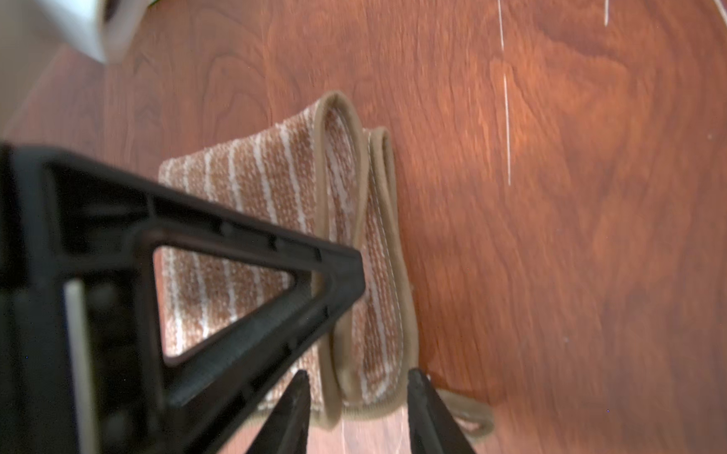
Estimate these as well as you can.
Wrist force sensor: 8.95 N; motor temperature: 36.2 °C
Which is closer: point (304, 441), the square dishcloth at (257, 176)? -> Point (304, 441) is closest.
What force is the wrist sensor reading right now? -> The wrist force sensor reads 8.95 N.
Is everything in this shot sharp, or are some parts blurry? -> Some parts are blurry, such as the pale object in the top left corner.
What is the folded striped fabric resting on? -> It is resting on a reddish-brown surface with a wood grain.
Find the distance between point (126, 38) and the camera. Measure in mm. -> 117 millimeters from the camera.
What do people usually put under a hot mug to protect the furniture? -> A coaster
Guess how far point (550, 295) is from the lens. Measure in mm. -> Close to 133 millimeters.
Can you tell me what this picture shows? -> A black gripper reaches over a folded brown and white striped cloth with tan edging, lying on a reddish-brown wood-grain surface.
